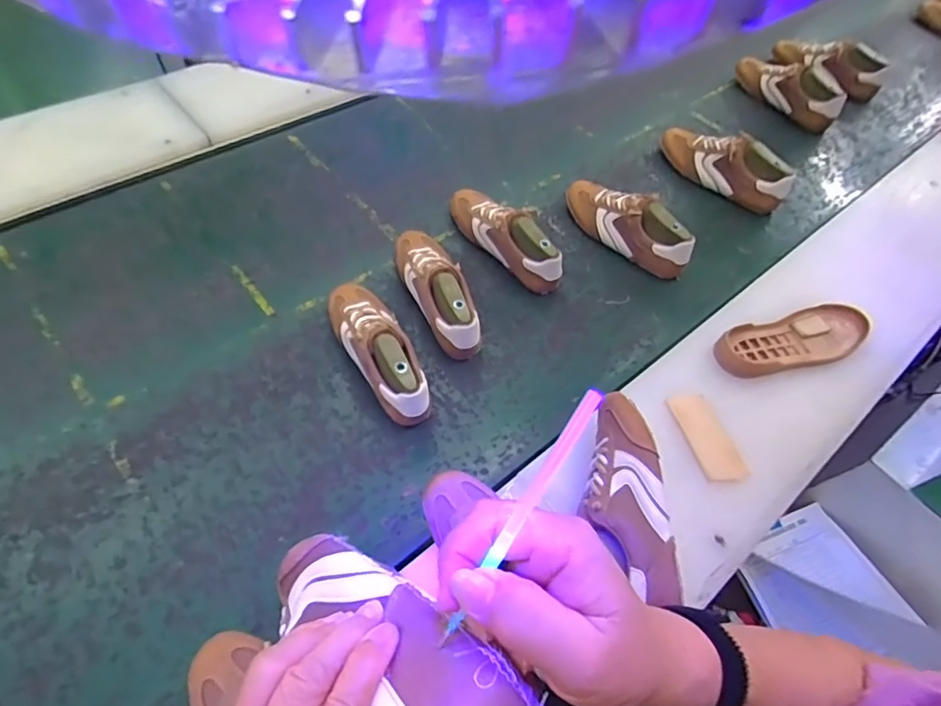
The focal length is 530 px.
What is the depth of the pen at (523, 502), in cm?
21.2
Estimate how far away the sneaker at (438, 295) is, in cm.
83.8
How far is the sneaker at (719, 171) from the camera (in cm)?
107.8
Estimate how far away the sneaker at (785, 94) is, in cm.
128.4
